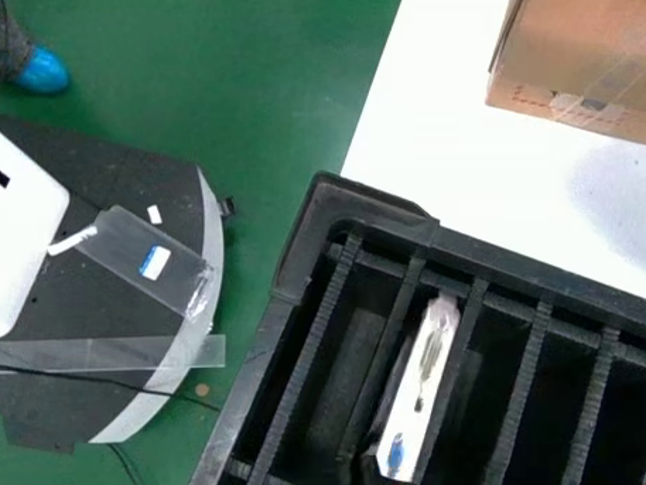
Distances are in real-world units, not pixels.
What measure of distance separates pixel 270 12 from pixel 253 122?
0.315m

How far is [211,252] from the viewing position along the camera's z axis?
0.975m

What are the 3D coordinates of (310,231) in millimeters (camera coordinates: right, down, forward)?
(-7, -6, 314)

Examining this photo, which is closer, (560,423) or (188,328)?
(560,423)

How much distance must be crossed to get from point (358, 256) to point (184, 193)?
2.299 ft

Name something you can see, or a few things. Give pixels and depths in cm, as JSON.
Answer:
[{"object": "bracket", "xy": [426, 376], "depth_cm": 31.3}, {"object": "blue port", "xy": [395, 456], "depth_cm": 29.8}, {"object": "cardboard box", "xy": [621, 43], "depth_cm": 38.7}]

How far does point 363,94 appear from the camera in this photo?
132.2 cm

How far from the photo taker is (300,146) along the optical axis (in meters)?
1.285

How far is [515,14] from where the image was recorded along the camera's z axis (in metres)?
0.405

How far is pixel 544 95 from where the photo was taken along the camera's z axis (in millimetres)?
467

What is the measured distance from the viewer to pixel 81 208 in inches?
38.29

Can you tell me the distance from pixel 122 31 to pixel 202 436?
101.1cm

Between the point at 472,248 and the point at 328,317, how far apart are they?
0.300 ft

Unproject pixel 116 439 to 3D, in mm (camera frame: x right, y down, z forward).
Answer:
(-355, 338, 938)

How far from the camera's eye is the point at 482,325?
36.6cm

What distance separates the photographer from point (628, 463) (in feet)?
1.012

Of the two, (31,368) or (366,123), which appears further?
(31,368)

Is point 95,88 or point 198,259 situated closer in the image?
point 198,259
